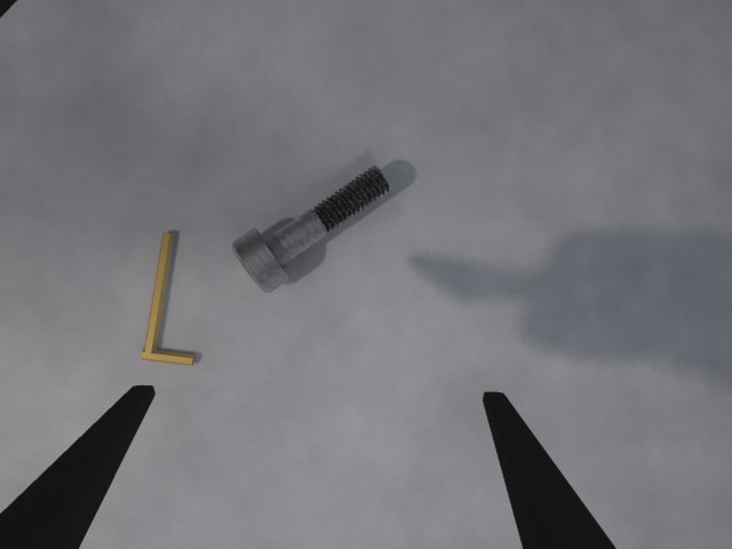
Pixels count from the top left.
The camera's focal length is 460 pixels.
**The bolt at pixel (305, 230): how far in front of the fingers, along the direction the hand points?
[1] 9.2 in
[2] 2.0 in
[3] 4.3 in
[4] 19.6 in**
[3] 4.3 in

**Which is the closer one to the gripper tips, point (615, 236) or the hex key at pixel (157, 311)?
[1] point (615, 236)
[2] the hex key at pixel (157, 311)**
[2] the hex key at pixel (157, 311)

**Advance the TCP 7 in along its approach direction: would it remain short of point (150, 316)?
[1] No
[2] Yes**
[1] No

